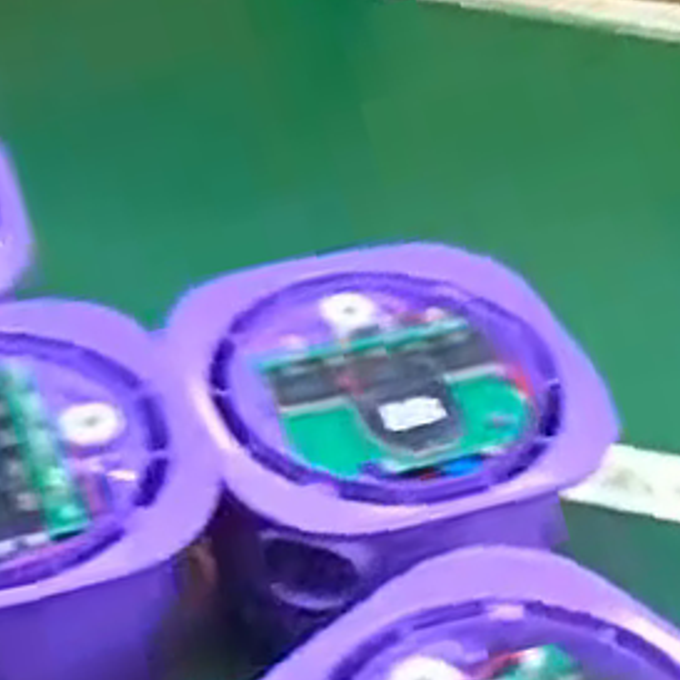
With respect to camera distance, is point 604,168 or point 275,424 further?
point 604,168

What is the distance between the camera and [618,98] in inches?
39.57

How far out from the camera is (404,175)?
1066 mm

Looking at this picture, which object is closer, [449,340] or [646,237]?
[449,340]

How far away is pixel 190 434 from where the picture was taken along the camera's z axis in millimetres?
550

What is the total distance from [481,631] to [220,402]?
4.97 inches

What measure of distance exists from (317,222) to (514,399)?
1.826 feet

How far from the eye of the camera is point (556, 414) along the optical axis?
0.570 meters

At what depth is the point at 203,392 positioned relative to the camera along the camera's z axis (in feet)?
1.852

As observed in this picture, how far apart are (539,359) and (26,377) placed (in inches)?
6.97

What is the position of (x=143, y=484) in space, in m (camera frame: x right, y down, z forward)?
(-0.062, 0.046, 0.534)

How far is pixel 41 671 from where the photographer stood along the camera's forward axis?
501 millimetres

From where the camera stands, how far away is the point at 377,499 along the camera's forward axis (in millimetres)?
540

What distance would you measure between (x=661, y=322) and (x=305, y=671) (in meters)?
0.624

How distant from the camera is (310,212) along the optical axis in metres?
1.110

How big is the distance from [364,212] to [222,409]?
542mm

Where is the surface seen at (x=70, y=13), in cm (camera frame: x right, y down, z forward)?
(-18.6, -22.6, 114.6)

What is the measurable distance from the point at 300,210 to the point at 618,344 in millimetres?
231

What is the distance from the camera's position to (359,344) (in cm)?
58.3

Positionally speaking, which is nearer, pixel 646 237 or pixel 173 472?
pixel 173 472

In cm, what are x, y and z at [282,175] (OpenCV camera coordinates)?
(-3.8, -11.1, 111.6)
